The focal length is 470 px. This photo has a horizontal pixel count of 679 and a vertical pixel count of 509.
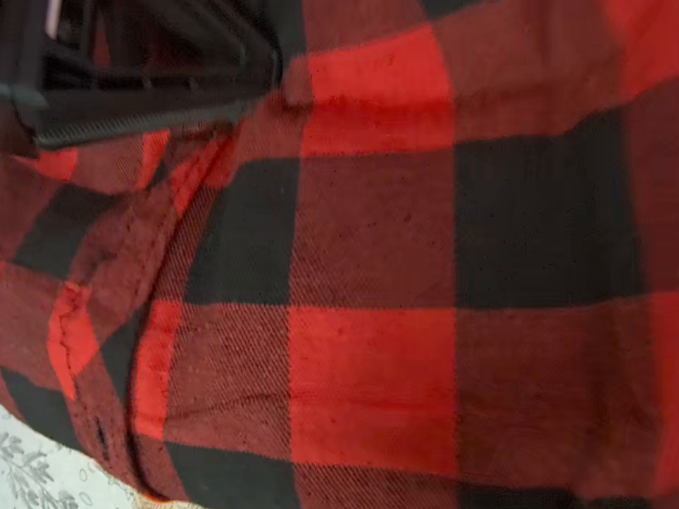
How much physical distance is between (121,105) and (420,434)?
0.375ft

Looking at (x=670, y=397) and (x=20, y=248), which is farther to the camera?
(x=20, y=248)

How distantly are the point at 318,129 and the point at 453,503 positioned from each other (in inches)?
4.05

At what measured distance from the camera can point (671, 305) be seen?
12.0 centimetres

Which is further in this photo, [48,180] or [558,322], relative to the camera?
[48,180]

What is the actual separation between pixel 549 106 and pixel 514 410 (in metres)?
0.071

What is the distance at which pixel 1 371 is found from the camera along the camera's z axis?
0.172 metres

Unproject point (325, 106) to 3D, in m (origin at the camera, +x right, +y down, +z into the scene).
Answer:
(-0.005, -0.041, 0.144)

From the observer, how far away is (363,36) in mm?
136

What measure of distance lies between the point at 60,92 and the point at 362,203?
8.2 centimetres

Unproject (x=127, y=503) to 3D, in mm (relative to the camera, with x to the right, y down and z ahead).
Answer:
(-104, 113, 215)

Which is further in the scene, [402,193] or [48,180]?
[48,180]

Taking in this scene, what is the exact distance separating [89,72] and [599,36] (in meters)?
0.127

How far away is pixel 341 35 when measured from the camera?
138 mm

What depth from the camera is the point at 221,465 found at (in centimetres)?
13.9

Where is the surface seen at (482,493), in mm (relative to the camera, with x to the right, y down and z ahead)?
(35, 56, 121)

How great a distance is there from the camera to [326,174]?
0.140 metres

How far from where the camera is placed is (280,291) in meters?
0.137

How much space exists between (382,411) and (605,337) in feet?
0.186

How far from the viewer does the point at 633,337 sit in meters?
0.120

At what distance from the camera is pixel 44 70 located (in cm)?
11.2
